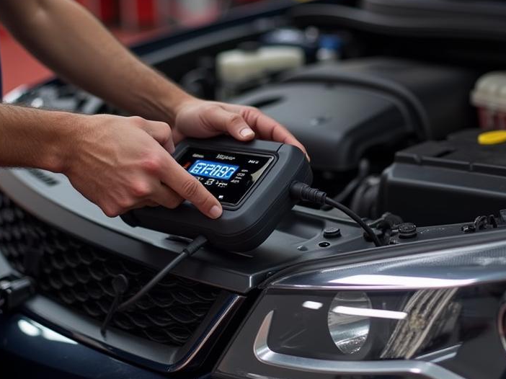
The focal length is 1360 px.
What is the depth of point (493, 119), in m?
1.938
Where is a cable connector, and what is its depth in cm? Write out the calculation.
Location: (324, 199)
Opposite edges: (292, 184), (383, 243)
Apparent span = √((383 - 292)² + (243 - 184)²) = 108 px
Physical span ≈ 12.0 cm
Distance from the camera = focal length × physical span / apparent span = 1360 × 12.0 / 108 = 151.1 cm
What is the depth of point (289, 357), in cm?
137.8
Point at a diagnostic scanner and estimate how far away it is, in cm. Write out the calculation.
Location: (234, 189)
Opposite edges: (132, 225), (308, 162)
Apparent span = √((308 - 132)² + (225 - 162)²) = 187 px
Physical span ≈ 20.6 cm
Distance from the camera = focal length × physical span / apparent span = 1360 × 20.6 / 187 = 149.8 cm
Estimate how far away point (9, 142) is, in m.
1.456
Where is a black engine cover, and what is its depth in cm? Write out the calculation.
Location: (367, 106)
Opposite edges: (238, 101), (466, 99)
Apparent span = √((466 - 238)² + (101 - 99)²) = 228 px
Physical span ≈ 32.6 cm
Distance from the camera = focal length × physical span / apparent span = 1360 × 32.6 / 228 = 194.5 cm
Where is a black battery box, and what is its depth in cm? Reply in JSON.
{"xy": [495, 176], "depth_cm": 160.2}
